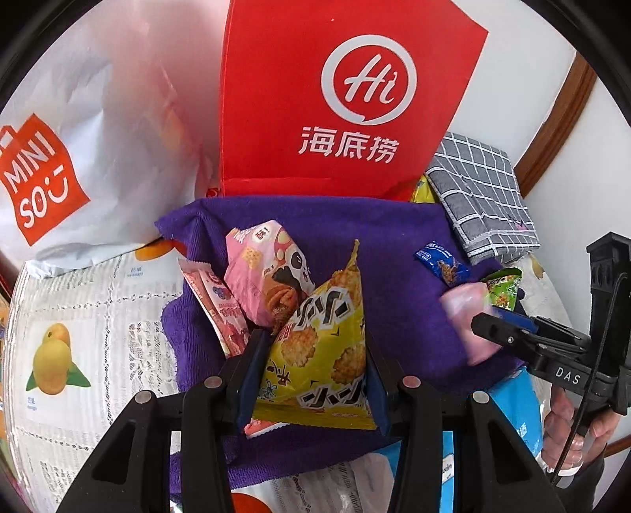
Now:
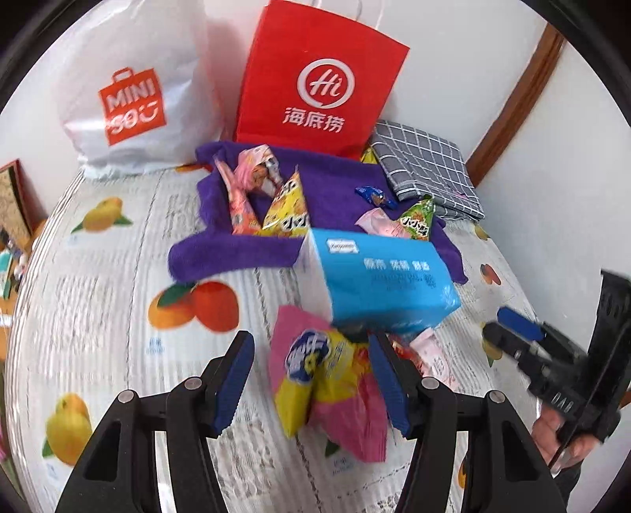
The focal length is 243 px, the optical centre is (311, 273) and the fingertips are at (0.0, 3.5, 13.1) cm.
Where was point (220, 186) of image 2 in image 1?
[203, 327]
